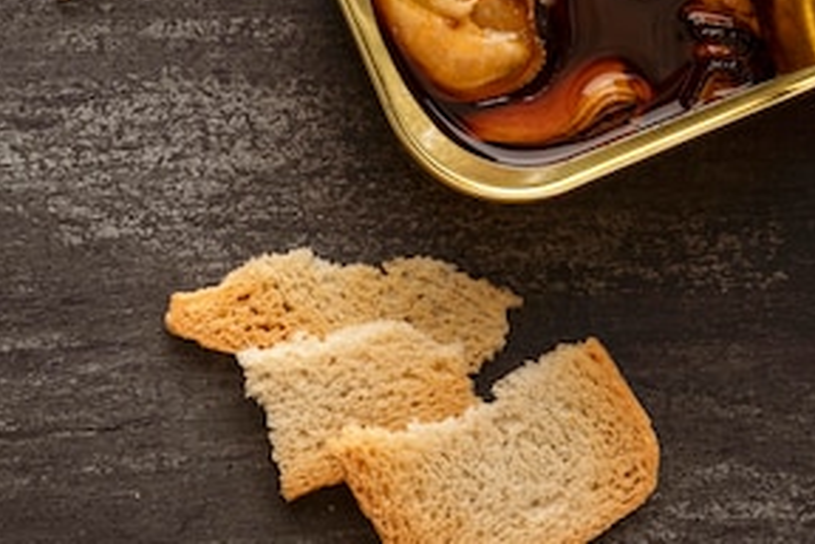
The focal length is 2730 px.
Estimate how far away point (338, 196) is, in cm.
42.0
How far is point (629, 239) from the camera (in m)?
0.421
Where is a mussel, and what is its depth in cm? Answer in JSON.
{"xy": [457, 15], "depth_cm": 39.5}
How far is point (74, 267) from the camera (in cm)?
41.9
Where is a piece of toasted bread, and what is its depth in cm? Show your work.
Position in the image: (343, 304)
Opposite edges: (171, 304), (519, 304)
Size in pixels = 519 - 171 = 348 px
True size ~ 5.3 cm
Depth = focal length * true size / size in pixels = 2730 * 5.3 / 348 = 41.6 cm
